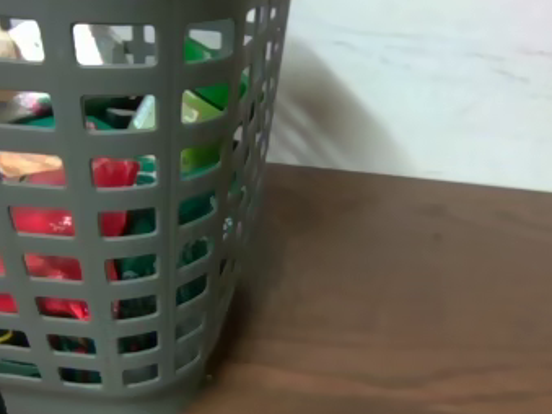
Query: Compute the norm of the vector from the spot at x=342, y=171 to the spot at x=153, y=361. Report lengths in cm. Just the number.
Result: 40.9
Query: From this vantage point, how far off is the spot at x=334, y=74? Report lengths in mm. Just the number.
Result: 575
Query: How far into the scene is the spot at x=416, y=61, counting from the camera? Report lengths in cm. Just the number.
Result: 55.5
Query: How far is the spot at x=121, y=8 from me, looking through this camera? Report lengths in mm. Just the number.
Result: 164
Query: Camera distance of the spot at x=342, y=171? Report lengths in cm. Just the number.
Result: 62.2
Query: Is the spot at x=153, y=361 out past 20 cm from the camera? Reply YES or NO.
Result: YES
